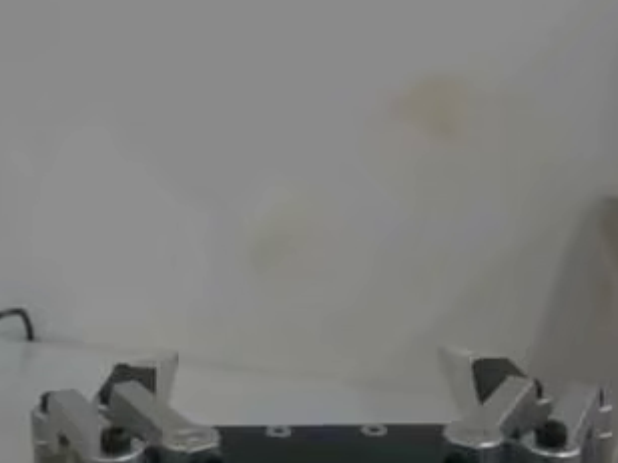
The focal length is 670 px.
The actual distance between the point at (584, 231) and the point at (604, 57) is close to 19.3 cm.
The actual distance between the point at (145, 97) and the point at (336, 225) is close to 24.4 cm.
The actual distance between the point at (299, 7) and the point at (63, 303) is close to 40.4 cm.
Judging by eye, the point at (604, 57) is 73.5 cm from the camera.
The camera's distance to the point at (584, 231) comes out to 75.1 cm.
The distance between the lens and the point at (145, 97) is 68.6 cm.
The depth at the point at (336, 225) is 72.3 cm.
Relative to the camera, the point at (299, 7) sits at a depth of 69.2 cm.
